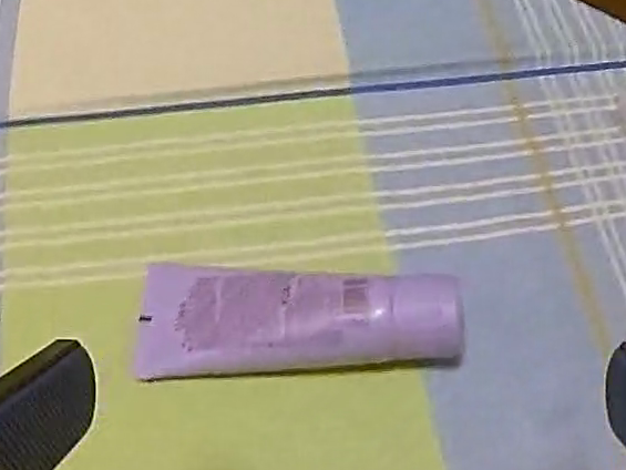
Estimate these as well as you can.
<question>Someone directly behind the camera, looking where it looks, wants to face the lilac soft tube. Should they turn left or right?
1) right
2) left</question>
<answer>2</answer>
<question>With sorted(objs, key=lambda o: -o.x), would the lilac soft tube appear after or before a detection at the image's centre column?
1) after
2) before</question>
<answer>1</answer>
